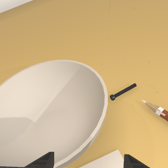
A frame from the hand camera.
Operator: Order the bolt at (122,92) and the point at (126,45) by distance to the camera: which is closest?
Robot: bolt at (122,92)
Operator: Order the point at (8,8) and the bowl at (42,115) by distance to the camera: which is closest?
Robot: bowl at (42,115)
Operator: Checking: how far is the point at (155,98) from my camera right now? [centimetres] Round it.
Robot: 21
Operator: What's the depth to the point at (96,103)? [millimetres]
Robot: 191
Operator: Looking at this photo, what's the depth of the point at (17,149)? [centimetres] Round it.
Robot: 18
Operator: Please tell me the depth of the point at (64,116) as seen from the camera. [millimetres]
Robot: 213
